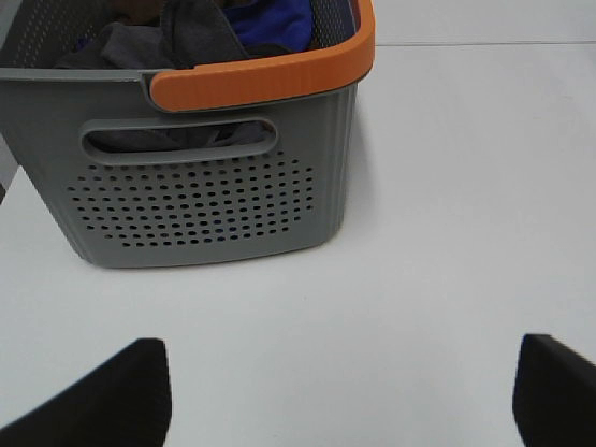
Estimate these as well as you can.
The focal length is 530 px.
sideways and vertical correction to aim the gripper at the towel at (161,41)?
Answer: Move 15.2 cm to the left and 6.5 cm up.
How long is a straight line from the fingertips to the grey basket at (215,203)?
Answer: That's about 29.5 cm.
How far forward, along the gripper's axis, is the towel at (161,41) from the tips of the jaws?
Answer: Estimated 39.8 cm.
